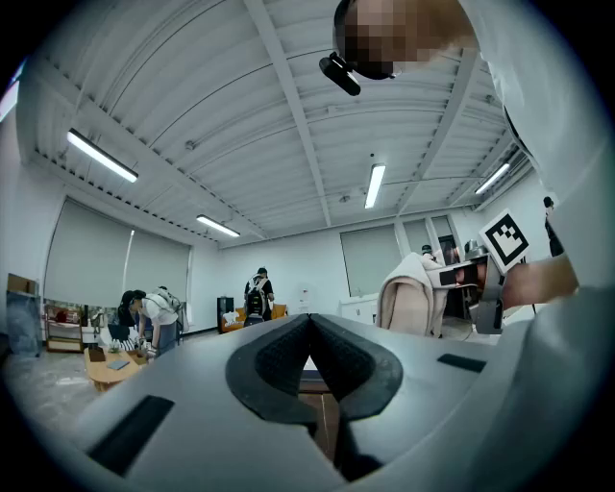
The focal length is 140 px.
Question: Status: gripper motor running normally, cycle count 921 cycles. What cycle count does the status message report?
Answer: 921 cycles

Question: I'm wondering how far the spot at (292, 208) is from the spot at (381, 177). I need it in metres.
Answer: 2.03 meters.

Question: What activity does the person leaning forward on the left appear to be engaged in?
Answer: Working over a low table

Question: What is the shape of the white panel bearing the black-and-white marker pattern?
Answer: Square

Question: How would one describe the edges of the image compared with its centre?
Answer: Dark and distorted, as with a fisheye lens

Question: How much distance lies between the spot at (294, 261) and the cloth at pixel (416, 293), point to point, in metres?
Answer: 4.08 meters.

